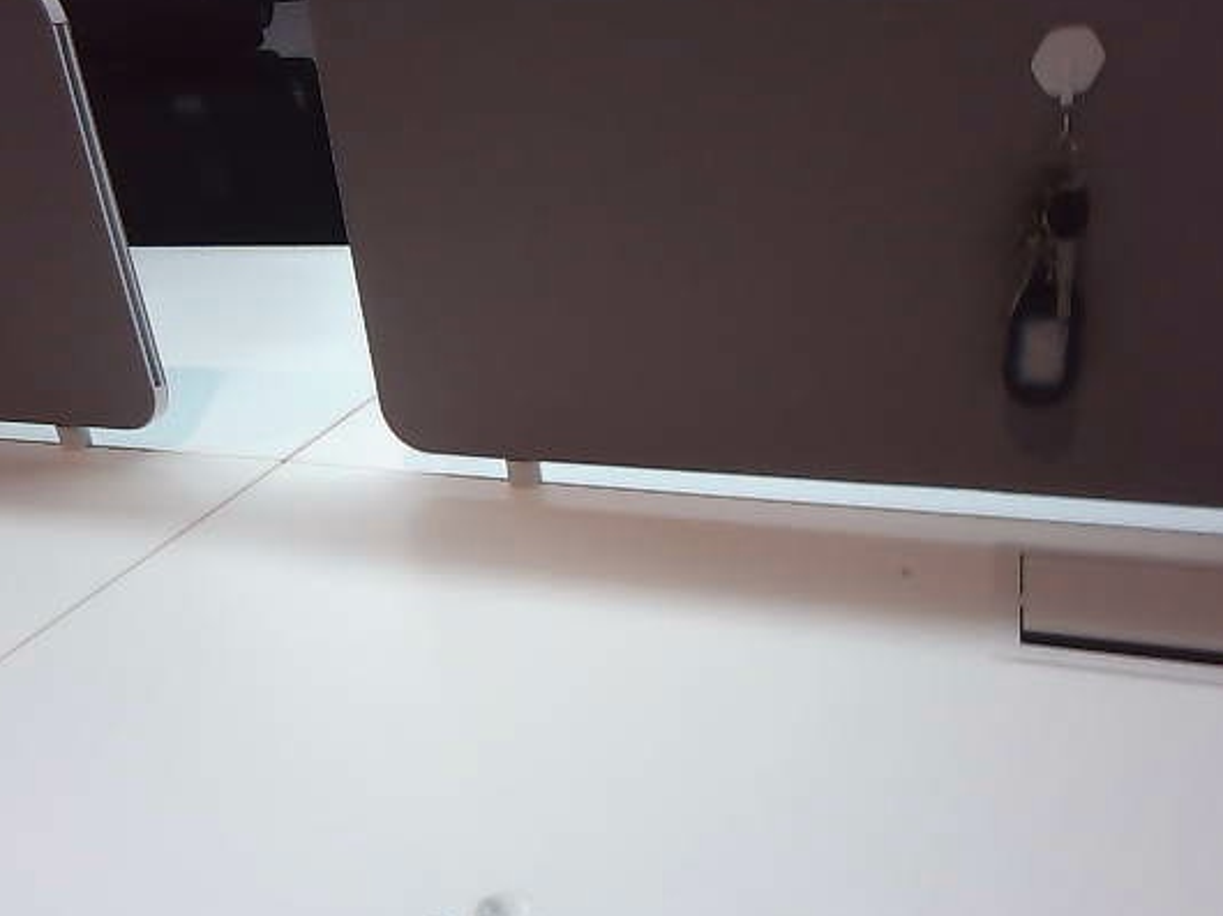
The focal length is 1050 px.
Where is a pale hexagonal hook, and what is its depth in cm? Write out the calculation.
Position in the image: (1064, 61)
Edges: (1044, 37), (1092, 84)
Apparent size = sqrt((1092 - 1044)**2 + (84 - 37)**2) = 67 px
Actual size ~ 3.2 cm
Depth = focal length * actual size / apparent size = 1050 * 3.2 / 67 = 50.1 cm
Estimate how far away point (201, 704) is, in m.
0.52
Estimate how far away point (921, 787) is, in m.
0.43
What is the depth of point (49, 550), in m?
0.70
